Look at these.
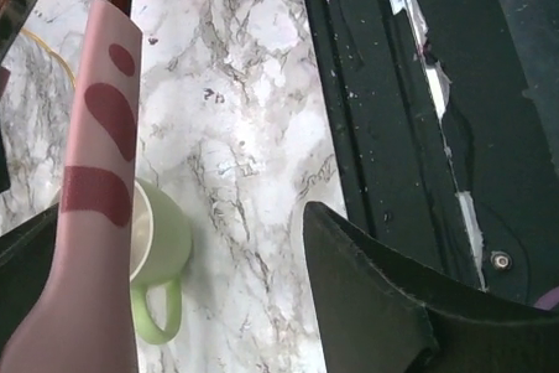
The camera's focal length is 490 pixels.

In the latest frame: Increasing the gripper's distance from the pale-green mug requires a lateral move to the right.
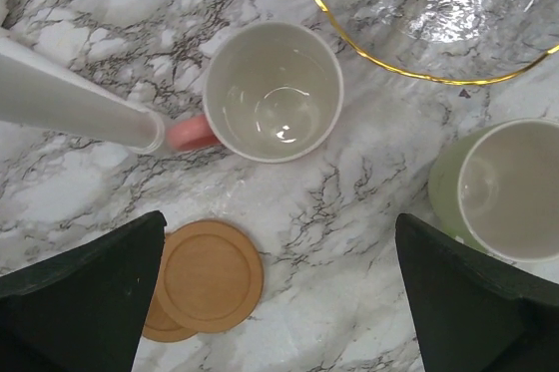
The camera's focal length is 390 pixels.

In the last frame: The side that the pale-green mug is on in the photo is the right.
